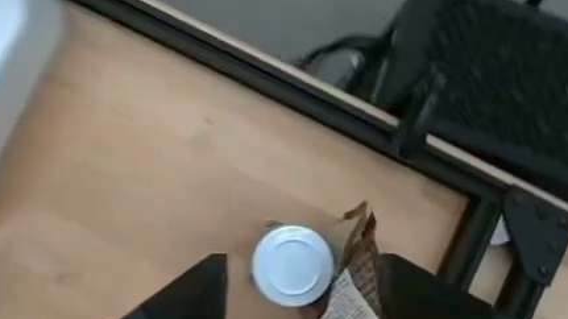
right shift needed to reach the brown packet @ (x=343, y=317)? yes
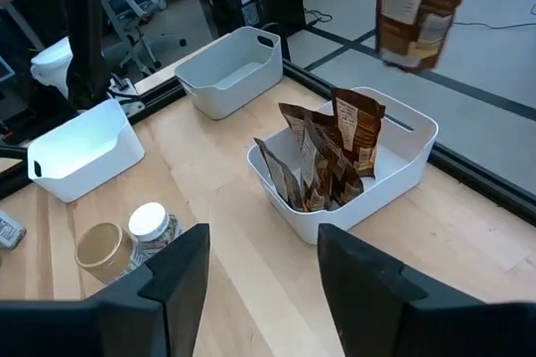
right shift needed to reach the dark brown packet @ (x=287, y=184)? yes
